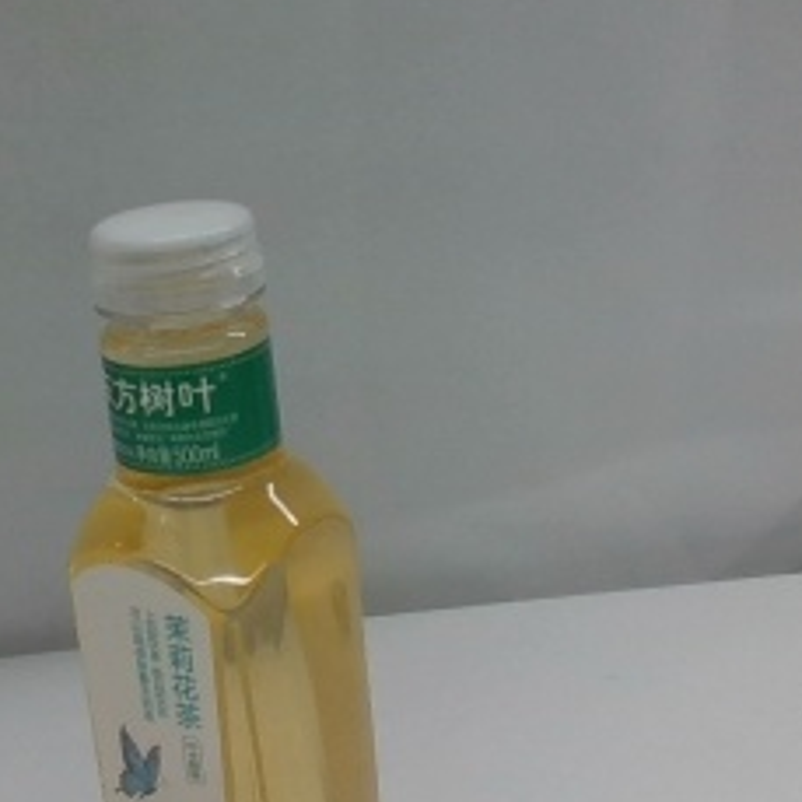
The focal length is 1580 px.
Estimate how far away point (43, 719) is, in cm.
56.9
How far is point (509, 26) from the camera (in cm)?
55.9
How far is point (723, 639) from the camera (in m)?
0.557
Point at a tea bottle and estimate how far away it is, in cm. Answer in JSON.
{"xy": [211, 712], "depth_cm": 36.1}
